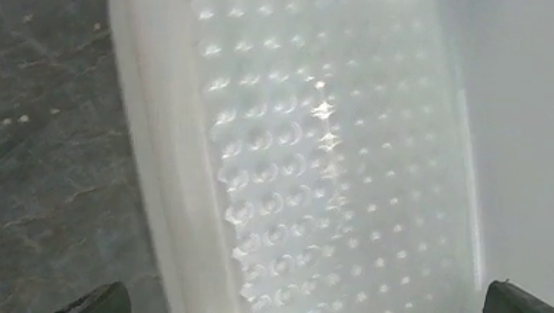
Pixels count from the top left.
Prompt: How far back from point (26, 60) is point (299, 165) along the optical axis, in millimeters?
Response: 68

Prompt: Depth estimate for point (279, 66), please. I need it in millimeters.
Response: 350

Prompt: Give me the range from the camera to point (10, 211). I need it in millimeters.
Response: 285

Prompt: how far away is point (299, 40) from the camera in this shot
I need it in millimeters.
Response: 355

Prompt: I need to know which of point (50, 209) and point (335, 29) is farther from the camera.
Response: point (335, 29)

